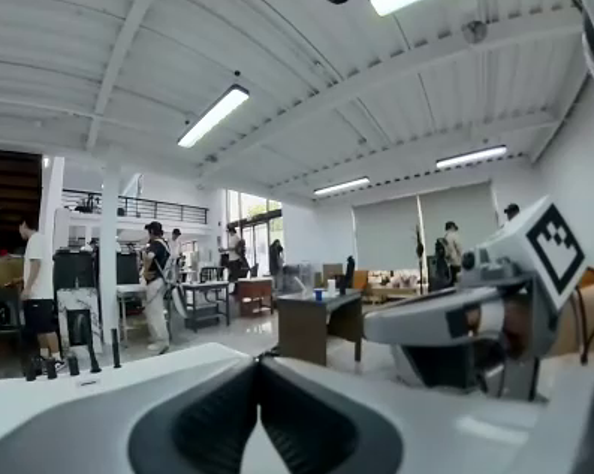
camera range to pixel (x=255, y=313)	4.19 m
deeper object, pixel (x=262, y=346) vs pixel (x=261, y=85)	pixel (x=262, y=346)
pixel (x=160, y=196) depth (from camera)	4.46 m
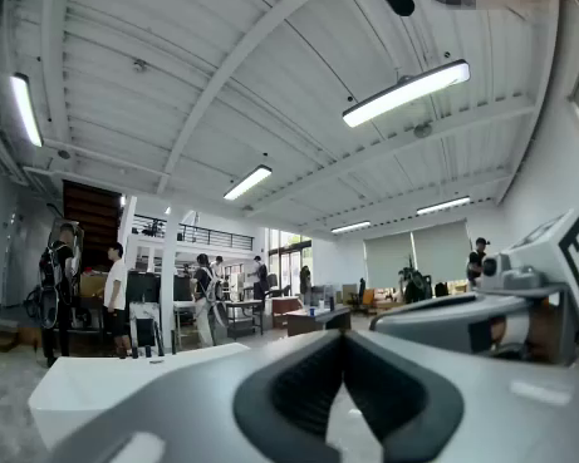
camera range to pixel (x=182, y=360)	1.19 m
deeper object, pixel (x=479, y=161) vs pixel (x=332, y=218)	pixel (x=332, y=218)
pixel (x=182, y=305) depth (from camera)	3.15 m
